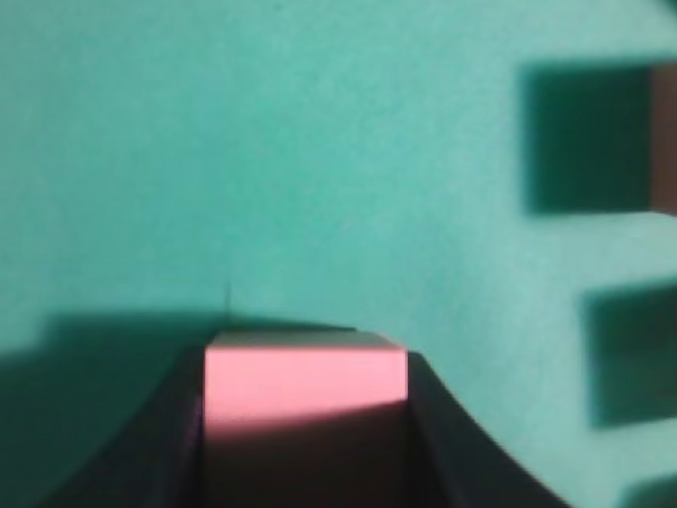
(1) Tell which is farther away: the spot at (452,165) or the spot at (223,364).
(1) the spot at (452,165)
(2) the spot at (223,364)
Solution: 1
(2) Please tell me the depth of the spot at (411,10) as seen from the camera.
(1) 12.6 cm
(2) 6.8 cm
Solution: 1
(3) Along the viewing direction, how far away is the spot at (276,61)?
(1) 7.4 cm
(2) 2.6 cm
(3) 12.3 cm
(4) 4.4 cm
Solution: 3
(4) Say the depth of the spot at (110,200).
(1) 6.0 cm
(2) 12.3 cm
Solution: 2
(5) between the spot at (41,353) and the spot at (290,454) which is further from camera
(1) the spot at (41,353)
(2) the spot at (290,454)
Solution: 1
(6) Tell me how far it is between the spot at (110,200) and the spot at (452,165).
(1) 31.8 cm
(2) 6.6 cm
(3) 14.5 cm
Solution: 2
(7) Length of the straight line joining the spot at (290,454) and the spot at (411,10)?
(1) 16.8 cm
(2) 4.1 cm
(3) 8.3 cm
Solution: 3
